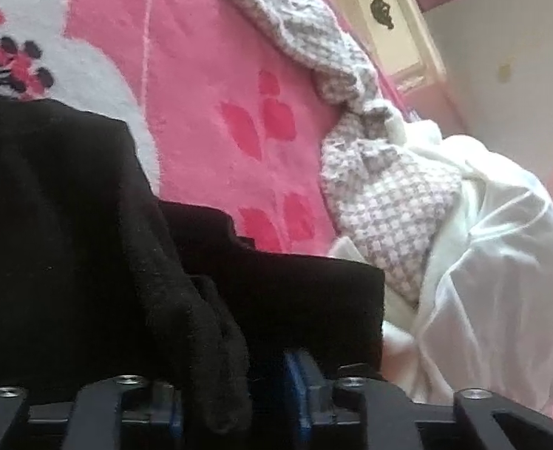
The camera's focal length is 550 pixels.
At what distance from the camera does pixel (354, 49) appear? 61 centimeters
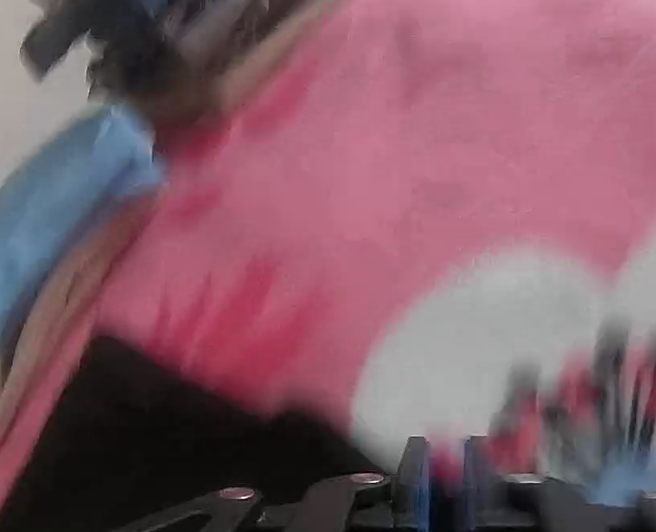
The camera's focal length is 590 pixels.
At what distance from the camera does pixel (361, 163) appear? 32 centimeters
